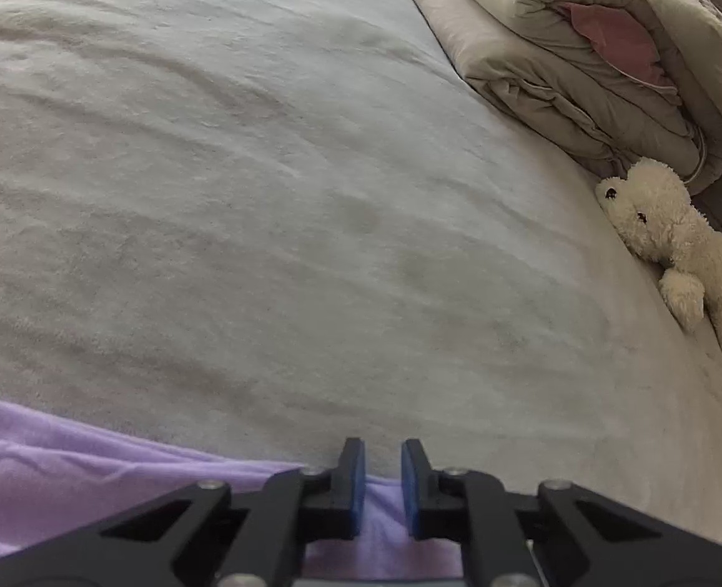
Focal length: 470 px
The distance between the camera and point (356, 285) comes out to 20.8 cm.
Point (603, 76) lies at roughly 50.0 cm from the camera.
Point (518, 567) has a depth from the camera of 5.9 cm.
In camera coordinates, point (690, 404) has a depth of 35.9 cm.
From the lens, point (599, 292) is about 35.7 cm away.
Point (539, 42) is at a depth of 47.4 cm.
Along the camera's viewing axis, point (258, 459) is 13.9 cm out.
